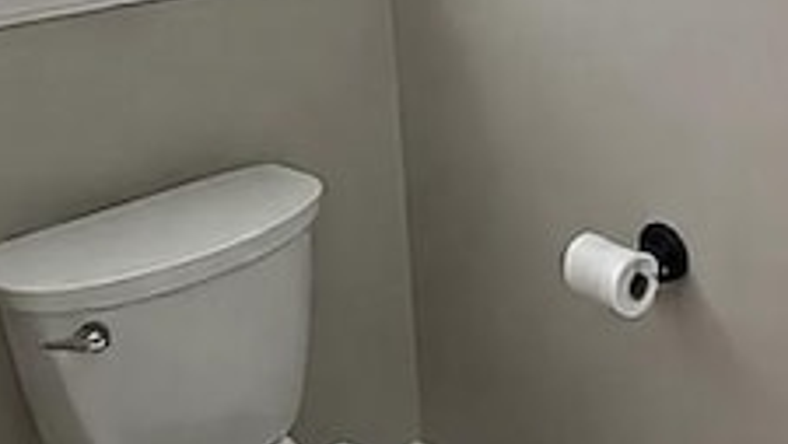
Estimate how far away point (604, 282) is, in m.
1.68
